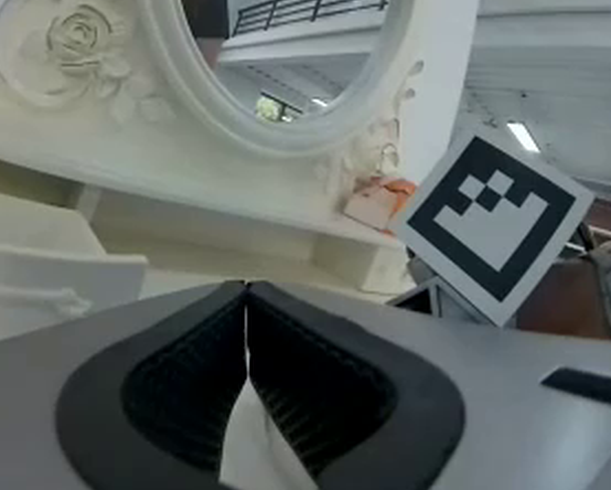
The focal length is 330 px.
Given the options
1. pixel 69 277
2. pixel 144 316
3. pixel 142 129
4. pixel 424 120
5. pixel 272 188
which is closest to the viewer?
pixel 144 316

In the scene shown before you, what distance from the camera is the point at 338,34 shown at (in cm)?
49.3

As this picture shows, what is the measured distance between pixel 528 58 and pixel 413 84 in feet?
9.391

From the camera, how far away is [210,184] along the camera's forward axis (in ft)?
1.329

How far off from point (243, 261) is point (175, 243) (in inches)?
3.71

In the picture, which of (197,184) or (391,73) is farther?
(391,73)

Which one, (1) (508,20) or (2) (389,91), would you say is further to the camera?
(1) (508,20)

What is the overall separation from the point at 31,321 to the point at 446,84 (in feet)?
2.862

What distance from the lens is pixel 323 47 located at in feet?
1.579

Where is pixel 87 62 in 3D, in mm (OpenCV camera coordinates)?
(-207, -161, 238)

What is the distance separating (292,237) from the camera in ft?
1.756

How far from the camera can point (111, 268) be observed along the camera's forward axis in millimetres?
137

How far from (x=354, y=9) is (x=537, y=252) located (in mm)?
555

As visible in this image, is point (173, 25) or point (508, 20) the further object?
point (508, 20)

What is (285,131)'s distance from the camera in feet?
1.439

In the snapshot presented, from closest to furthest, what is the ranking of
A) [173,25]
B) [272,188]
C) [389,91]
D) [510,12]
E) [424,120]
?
[173,25], [272,188], [389,91], [424,120], [510,12]

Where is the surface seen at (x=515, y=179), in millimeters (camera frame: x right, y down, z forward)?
(88, -22, 133)

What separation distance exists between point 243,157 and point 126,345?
1.241 feet

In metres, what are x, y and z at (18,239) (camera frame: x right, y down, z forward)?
(-0.185, 0.011, 0.177)

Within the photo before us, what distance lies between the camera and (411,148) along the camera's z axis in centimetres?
66.9

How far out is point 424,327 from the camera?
3.47 inches

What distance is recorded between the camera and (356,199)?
554mm

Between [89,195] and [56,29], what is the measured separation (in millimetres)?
165
